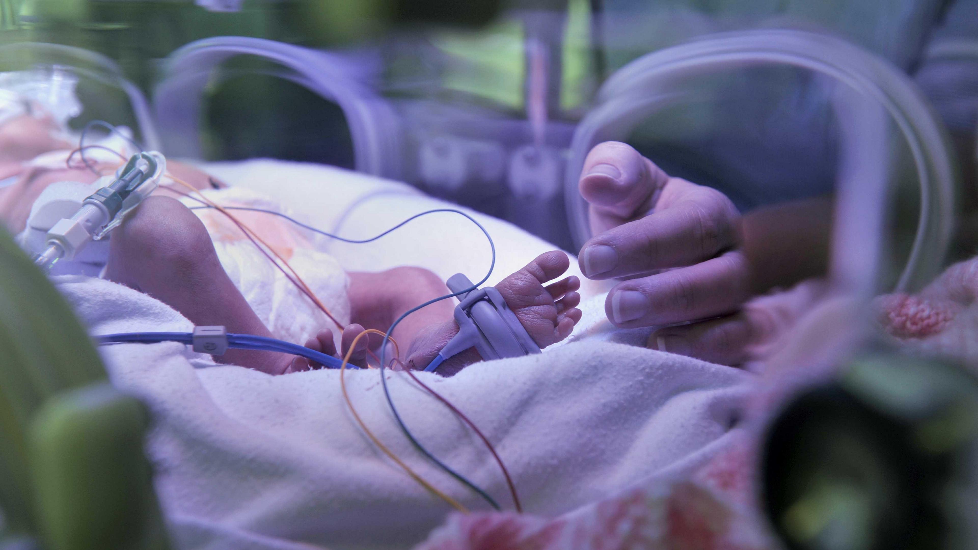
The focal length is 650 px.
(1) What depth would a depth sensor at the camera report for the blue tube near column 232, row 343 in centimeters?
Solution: approx. 32.3 centimetres
